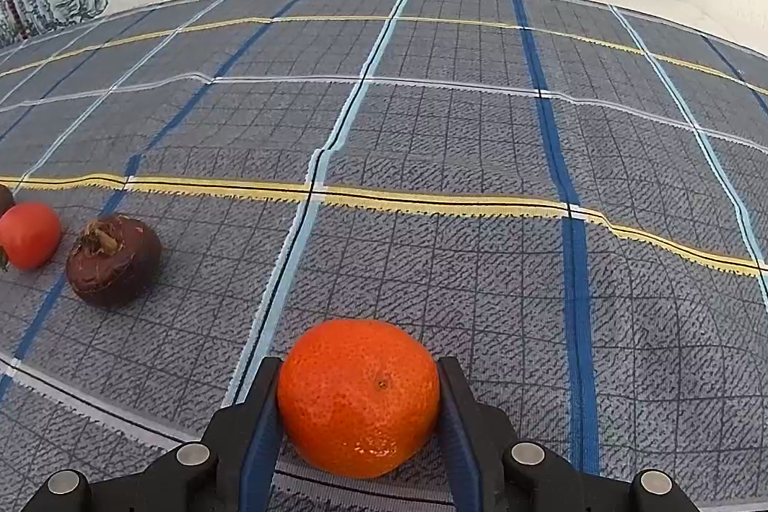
- If the mandarin seen at (359, 397) and the worktop seen at (499, 197) were towed in a line straight toward the camera, would the mandarin seen at (359, 397) be in front?
- yes
- If the photo is cropped starting at the upper edge, would the worktop seen at (499, 197) be removed before the mandarin seen at (359, 397)?
- yes
- Seen from the camera, in which direction would pushing the worktop seen at (499, 197) sideways first bring it nearer to the mandarin seen at (359, 397): right or left?
- left
- Which way, rightward or leftward in the camera's view, must the mandarin seen at (359, 397) be slid to knock into the worktop seen at (499, 197)?
- rightward
- A graduated filter darkens the photo progressively toward its bottom edge. Which of the worktop seen at (499, 197) or the mandarin seen at (359, 397) gets darkened more?
- the mandarin
